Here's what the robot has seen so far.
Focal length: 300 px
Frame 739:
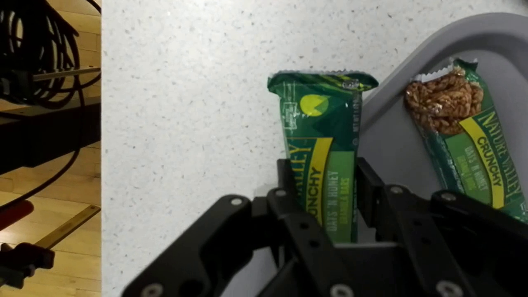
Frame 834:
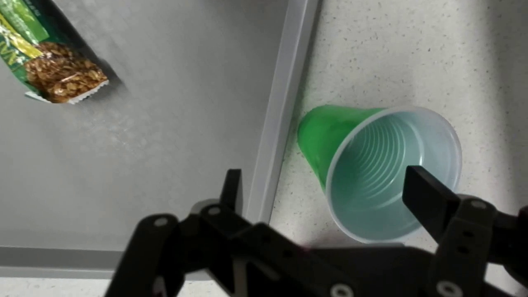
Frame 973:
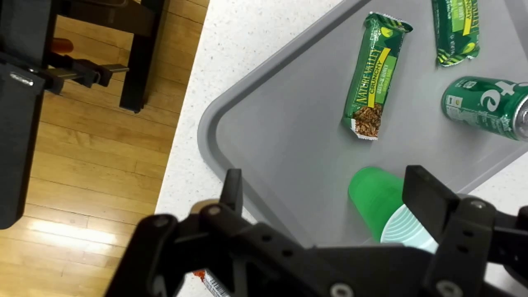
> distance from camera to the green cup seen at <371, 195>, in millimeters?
338 millimetres
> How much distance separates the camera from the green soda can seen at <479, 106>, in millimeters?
320 millimetres
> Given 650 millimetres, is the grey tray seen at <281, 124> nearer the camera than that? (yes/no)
yes
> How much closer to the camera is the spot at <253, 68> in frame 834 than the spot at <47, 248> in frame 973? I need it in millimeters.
1024 millimetres
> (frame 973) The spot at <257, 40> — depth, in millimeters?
334 millimetres
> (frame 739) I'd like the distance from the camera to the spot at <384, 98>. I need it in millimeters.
190 millimetres
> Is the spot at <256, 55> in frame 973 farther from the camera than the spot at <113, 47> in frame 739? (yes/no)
yes
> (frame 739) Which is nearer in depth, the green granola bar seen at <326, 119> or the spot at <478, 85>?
the green granola bar seen at <326, 119>
